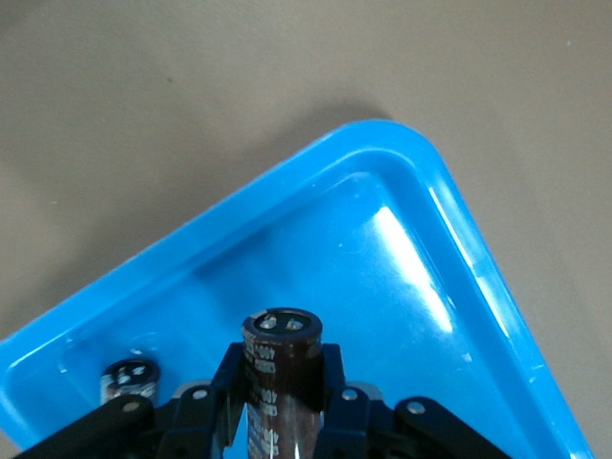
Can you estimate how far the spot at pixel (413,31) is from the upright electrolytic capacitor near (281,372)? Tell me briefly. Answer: I'd say 0.164 m.
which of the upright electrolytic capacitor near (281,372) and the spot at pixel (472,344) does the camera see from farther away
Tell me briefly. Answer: Looks like the spot at pixel (472,344).
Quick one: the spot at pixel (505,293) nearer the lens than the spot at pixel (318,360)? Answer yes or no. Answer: No
